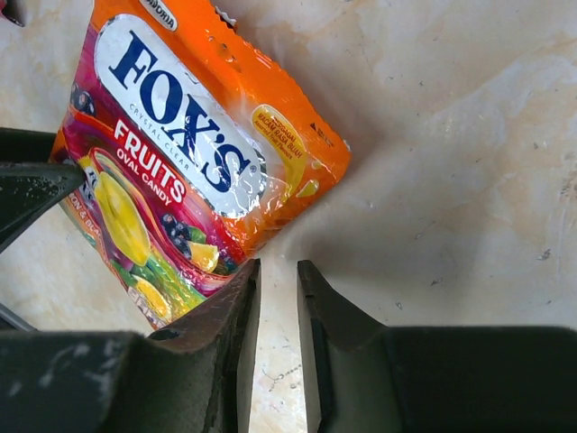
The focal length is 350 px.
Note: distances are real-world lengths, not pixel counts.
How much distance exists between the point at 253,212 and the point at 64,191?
0.405 ft

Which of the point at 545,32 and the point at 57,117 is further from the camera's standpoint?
the point at 57,117

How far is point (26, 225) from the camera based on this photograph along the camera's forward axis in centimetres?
19.1

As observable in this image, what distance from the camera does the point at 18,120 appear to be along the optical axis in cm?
26.4

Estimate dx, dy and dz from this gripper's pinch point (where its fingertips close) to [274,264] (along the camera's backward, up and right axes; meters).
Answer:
(-0.013, 0.000, -0.003)

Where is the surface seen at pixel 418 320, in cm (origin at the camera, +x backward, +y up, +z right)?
(-13.0, -3.7, 4.8)

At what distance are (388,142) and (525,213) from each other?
4.6 centimetres

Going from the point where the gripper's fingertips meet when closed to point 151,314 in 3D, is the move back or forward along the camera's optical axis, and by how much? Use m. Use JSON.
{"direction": "forward", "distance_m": 0.046}

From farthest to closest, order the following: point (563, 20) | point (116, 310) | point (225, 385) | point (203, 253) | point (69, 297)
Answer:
point (69, 297) → point (116, 310) → point (203, 253) → point (563, 20) → point (225, 385)

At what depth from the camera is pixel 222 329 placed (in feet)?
0.250

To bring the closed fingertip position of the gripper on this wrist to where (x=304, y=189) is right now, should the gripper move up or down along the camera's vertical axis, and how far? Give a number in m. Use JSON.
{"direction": "up", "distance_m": 0.031}

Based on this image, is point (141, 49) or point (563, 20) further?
point (141, 49)

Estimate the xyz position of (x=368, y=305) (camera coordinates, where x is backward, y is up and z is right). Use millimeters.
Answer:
(-140, -34, 32)

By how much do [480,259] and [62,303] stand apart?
33.4 cm

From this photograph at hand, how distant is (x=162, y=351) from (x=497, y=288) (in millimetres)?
110

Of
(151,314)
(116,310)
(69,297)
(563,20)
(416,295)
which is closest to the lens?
(563,20)

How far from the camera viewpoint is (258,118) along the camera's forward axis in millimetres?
125

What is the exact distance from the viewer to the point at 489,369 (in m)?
0.032

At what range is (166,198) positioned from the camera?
0.156 metres

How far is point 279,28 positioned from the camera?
0.426 ft

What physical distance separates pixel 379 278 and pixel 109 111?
0.442ft

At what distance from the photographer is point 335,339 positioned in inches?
2.69

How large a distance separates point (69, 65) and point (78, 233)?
0.379 feet

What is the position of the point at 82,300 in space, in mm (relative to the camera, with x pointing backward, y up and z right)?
(-286, -66, -168)

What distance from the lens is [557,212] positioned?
0.323 feet

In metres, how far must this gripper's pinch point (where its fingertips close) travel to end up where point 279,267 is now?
0.011

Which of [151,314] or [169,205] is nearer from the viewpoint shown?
[169,205]
